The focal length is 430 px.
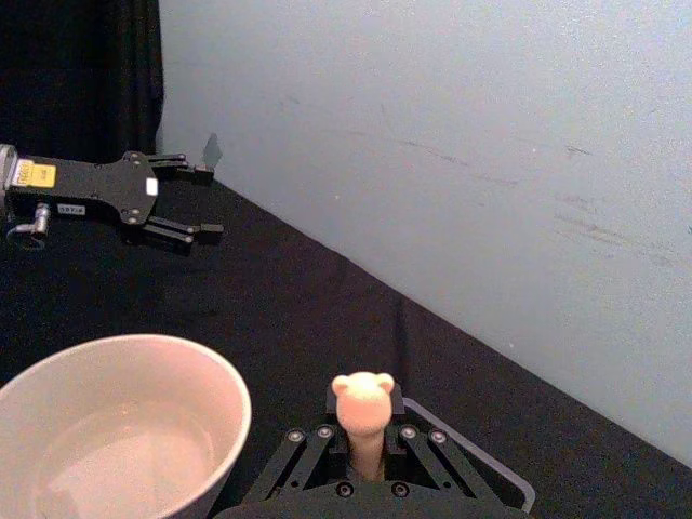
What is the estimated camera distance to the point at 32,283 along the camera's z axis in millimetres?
427

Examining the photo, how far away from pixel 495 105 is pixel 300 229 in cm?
34.8

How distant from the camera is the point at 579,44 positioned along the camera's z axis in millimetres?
357

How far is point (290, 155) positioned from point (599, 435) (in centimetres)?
52.0

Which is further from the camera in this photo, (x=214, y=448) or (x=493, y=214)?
(x=493, y=214)

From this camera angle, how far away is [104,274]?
18.32 inches

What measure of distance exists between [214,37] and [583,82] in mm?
604

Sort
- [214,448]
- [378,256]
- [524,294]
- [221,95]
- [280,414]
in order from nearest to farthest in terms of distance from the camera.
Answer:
[214,448]
[280,414]
[524,294]
[378,256]
[221,95]

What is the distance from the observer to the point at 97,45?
2.728 feet

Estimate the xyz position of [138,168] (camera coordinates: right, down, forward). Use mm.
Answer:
(-173, -78, 358)

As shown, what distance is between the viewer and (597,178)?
369 millimetres

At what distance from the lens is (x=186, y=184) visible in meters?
0.76

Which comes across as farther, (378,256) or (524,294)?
(378,256)

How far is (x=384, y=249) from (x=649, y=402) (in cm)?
31.8

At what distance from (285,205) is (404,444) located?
58.1 cm

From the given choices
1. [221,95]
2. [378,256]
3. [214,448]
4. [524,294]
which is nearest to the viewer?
[214,448]

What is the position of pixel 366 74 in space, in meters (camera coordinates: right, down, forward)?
(0.028, -0.227, 0.519)

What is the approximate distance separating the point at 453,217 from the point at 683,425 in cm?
27.8

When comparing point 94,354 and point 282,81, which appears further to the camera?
point 282,81

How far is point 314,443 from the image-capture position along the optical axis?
126 millimetres

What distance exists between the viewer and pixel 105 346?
0.27 metres

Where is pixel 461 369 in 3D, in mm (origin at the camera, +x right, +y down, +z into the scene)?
(117, 109, 421)

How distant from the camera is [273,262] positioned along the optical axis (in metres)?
0.56
